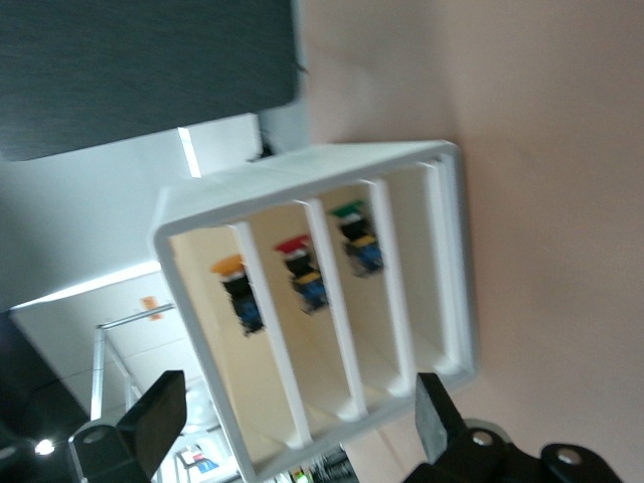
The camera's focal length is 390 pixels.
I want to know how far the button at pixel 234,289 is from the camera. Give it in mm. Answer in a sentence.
Relative to the camera, the button at pixel 234,289 sits at a depth of 384 millimetres.
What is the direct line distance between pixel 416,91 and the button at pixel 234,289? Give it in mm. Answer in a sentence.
The real-world distance between pixel 416,91 and the button at pixel 234,289 is approximately 282 millimetres.
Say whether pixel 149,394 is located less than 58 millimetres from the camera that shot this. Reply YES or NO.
NO
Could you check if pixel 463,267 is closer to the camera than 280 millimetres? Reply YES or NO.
NO
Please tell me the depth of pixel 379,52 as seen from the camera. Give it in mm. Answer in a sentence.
Relative to the camera, pixel 379,52 sits at a depth of 462 millimetres.
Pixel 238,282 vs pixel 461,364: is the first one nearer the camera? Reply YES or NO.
YES
